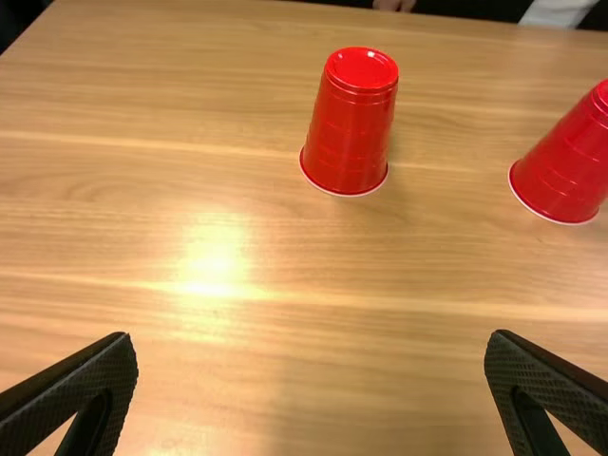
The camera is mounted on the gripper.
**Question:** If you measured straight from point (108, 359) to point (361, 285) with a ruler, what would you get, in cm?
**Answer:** Around 26.2 centimetres.

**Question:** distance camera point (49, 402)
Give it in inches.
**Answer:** Around 2.4 inches.

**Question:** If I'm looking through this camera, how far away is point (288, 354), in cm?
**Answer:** Around 28.1 centimetres.

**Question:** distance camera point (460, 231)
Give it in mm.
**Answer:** Around 359 millimetres.

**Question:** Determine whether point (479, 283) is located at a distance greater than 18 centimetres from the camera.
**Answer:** Yep.

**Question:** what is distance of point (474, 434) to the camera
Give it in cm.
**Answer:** Around 25.7 centimetres.

